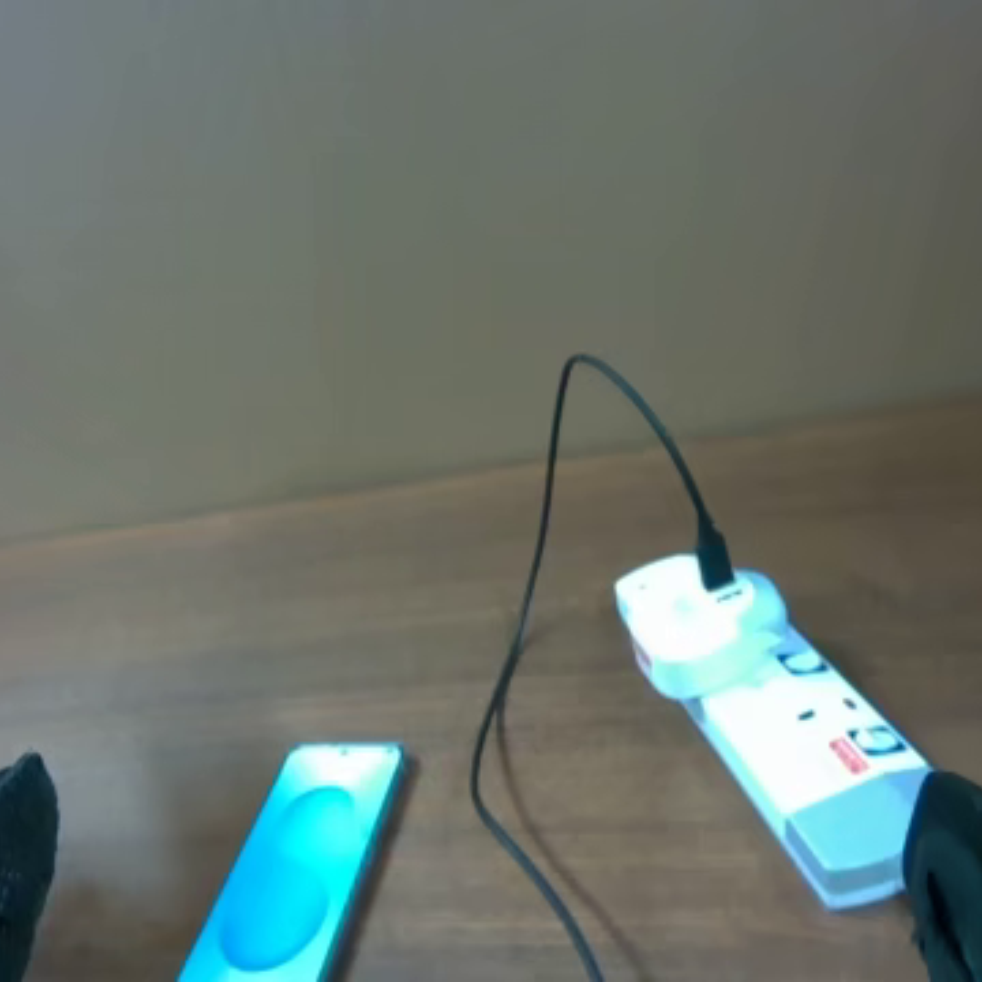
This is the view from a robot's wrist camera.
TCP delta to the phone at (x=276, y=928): left: 8.9 cm, down: 25.6 cm and forward: 19.1 cm
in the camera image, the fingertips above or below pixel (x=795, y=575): below
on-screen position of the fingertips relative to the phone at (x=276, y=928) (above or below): above
